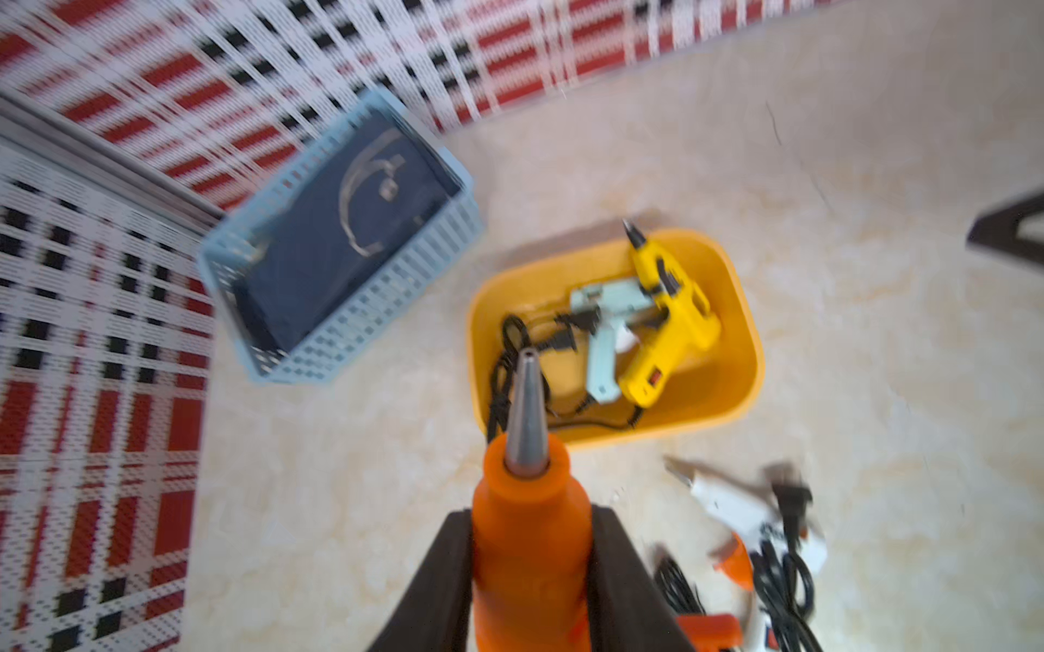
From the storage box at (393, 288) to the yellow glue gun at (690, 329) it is 30.4 centimetres.
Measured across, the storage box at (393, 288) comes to 29.2 centimetres.
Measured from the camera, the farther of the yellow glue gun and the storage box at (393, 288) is the storage box.
